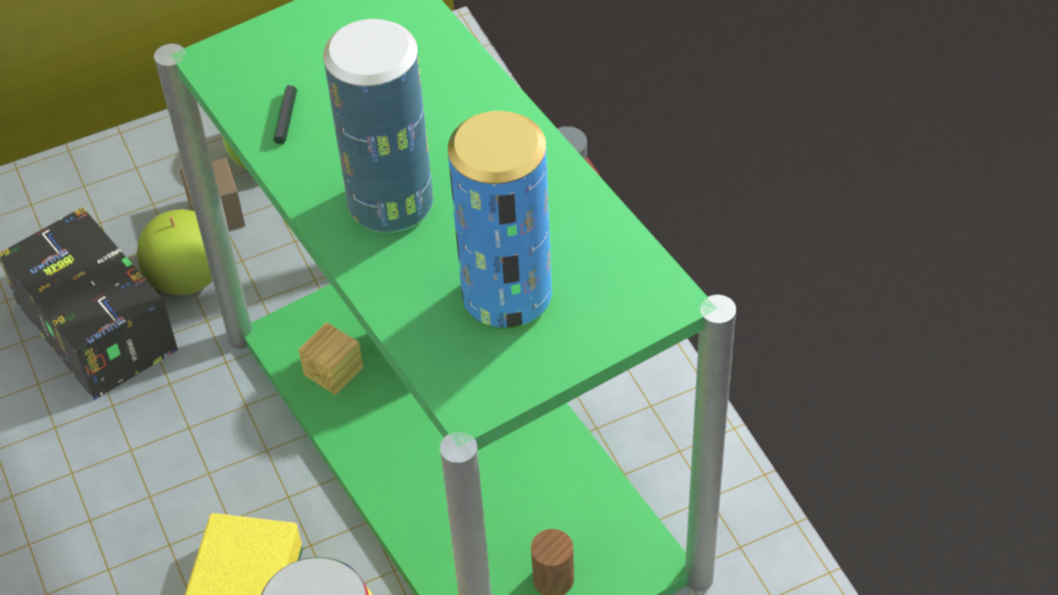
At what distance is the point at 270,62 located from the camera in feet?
4.086

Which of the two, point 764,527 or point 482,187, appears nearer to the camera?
point 482,187

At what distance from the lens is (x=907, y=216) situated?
259.5 centimetres

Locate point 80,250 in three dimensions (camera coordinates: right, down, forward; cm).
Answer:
(-35.1, -3.7, 147.4)

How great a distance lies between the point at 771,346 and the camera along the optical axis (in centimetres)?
246.2

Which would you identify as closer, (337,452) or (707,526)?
(707,526)

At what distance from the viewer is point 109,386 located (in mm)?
1464

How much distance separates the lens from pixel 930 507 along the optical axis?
2.300 metres

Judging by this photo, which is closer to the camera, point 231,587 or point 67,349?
point 231,587

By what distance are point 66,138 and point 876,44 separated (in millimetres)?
1459

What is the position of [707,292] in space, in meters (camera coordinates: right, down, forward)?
(0.240, -0.006, 2.522)

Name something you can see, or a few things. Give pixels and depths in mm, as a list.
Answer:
- can (379, 124): 1070 mm

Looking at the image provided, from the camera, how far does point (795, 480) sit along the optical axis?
2.332 m

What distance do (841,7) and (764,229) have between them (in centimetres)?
46.7

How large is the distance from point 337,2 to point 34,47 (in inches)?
18.02

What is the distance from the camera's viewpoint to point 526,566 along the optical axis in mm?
1342

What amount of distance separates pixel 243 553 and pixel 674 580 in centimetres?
30.6

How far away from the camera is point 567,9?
2.878 metres
